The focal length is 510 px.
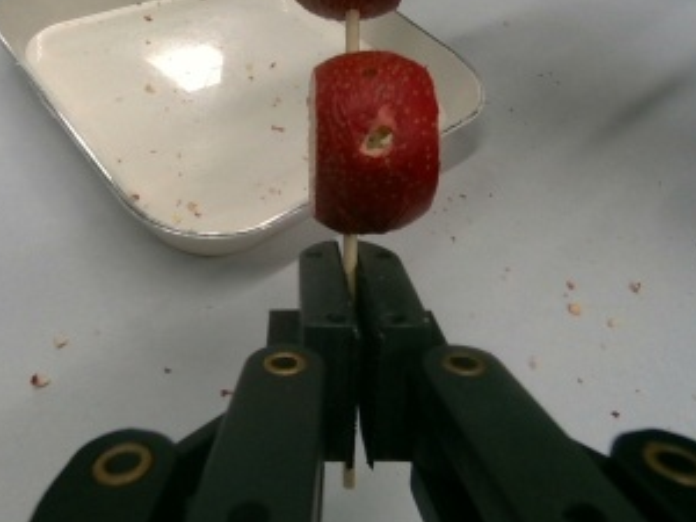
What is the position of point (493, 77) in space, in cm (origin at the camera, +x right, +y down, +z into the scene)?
(6.8, -8.7, 24.6)

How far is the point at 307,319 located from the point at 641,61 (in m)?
0.290

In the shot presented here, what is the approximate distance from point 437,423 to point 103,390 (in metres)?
0.092

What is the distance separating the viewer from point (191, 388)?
5.00 inches

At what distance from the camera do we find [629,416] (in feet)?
0.506

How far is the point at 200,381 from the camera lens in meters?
0.129

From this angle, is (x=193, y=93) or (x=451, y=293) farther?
(x=193, y=93)

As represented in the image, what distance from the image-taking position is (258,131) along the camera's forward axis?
7.21 inches

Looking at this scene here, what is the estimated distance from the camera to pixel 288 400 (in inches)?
2.45

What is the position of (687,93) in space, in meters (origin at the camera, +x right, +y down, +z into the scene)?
(0.172, -0.086, 0.275)

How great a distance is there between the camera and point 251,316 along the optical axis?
14.3 cm

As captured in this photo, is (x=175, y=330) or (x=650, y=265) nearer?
(x=175, y=330)

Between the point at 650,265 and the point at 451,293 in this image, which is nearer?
the point at 451,293

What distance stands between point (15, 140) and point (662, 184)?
25.2cm

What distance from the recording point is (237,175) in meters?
0.169

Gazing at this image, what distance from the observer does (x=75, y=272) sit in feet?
0.450

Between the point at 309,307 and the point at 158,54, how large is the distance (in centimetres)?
16.3
